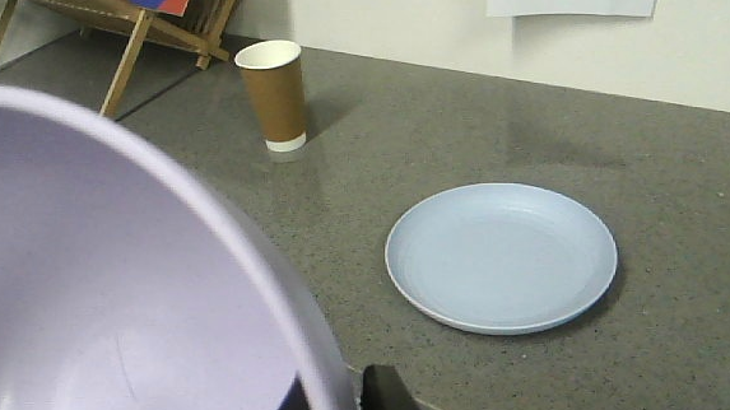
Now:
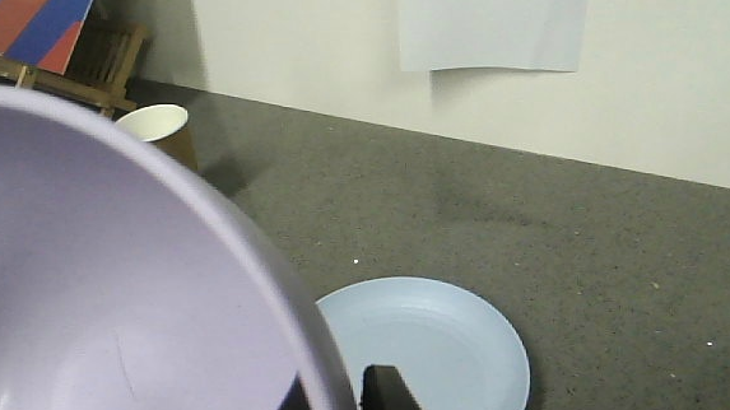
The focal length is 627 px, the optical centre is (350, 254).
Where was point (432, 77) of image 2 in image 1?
[514, 22]
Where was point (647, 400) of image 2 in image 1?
[715, 277]
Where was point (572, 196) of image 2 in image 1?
[641, 127]
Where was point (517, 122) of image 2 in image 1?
[590, 65]
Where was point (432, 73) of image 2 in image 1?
[514, 19]
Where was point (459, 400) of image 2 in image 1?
[551, 276]
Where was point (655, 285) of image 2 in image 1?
[720, 195]
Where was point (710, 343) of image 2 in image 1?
out of view
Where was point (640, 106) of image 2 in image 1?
[706, 46]
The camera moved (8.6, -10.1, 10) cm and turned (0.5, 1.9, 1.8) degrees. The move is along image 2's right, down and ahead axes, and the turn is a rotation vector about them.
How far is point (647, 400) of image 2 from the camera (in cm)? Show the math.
Match in image 1: (715, 277)
Lens distortion: small
With the camera's turn undone = (715, 277) rotated by (-0.5, -1.9, -1.8) degrees = (688, 271)
Disparity in y = 271 - 400 = -129 px
Pixels from centre = 271 - 254 = 17 px
Depth = (focal length · move down - pixels from centre · move ahead) / disparity = (627 · (-10.1) - 17 · 10) / (-129) = (-6332.7 - 170) / (-129) = -6502.7 / (-129) = 50.4 cm
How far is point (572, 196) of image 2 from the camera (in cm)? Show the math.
Match in image 1: (641, 127)
Lens distortion: small
With the camera's turn undone = (641, 127) rotated by (-0.5, -1.9, -1.8) degrees = (612, 126)
Disparity in y = 126 - 196 = -70 px
Pixels from centre = 126 - 254 = -128 px
Depth = (focal length · move down - pixels from centre · move ahead) / disparity = (627 · (-10.1) - (-128) · 10) / (-70) = (-6332.7 - (-1280)) / (-70) = -5052.7 / (-70) = 72.2 cm
